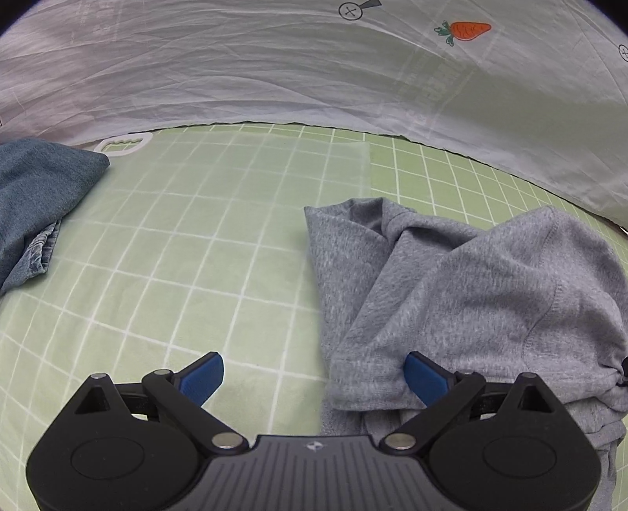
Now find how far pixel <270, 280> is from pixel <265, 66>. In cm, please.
29.1
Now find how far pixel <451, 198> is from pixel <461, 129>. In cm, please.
14.5
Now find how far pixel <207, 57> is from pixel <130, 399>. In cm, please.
39.6
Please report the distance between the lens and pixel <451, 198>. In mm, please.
285
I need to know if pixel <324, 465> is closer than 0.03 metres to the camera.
no
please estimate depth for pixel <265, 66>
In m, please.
0.294
